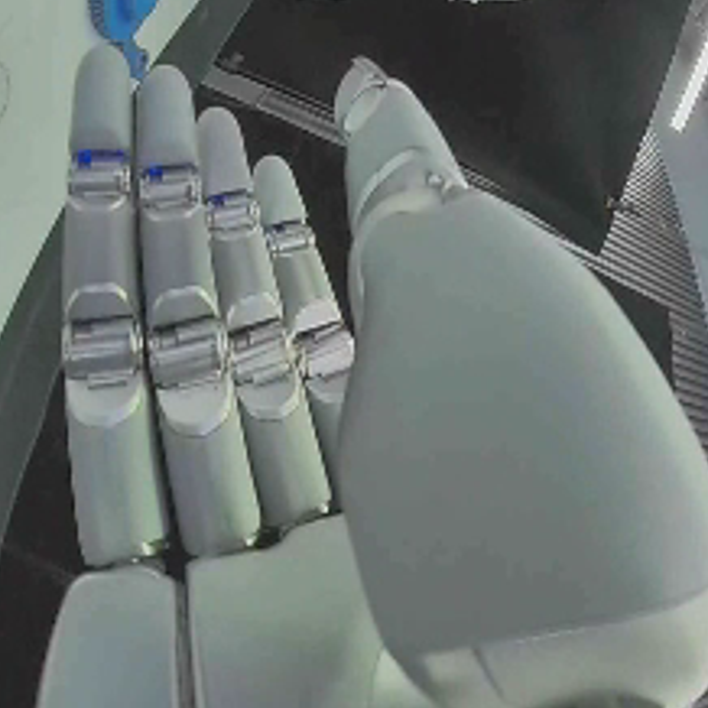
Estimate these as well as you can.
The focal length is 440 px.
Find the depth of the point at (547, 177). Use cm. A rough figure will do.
I'd say 118 centimetres.

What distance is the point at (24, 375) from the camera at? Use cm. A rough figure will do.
Approximately 25 centimetres.

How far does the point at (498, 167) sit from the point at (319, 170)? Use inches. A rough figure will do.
Roughly 22 inches in a straight line.

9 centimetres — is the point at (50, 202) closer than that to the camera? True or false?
false

